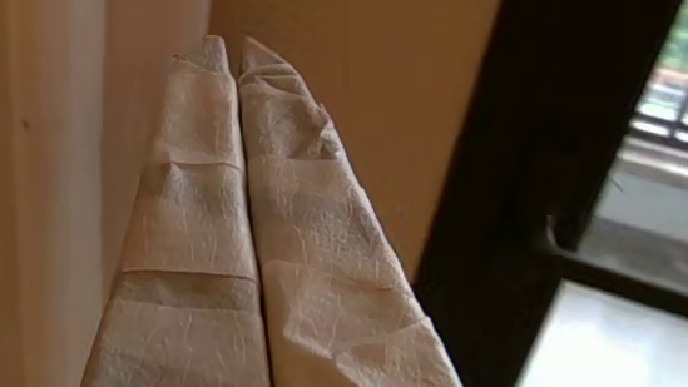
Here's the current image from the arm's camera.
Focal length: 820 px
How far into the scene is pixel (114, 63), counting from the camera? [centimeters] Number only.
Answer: 45.2
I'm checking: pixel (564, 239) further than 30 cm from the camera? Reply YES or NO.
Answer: YES.
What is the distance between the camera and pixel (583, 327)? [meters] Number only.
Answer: 1.970
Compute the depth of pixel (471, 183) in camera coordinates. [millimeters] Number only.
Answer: 627
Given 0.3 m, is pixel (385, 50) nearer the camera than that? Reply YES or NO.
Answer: NO.
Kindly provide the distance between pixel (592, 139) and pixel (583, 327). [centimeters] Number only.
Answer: 144.3
